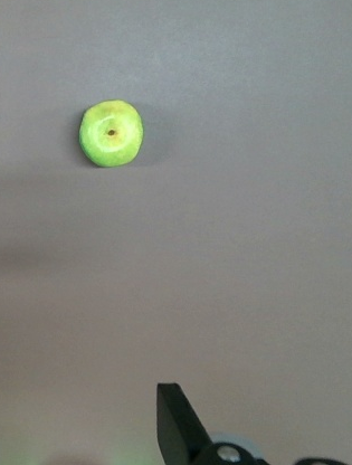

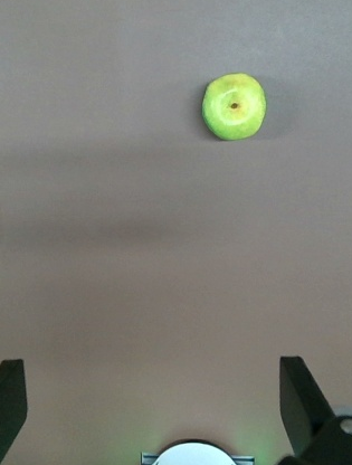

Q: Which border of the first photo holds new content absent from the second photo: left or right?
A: right
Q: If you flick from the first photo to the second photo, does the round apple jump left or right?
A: right
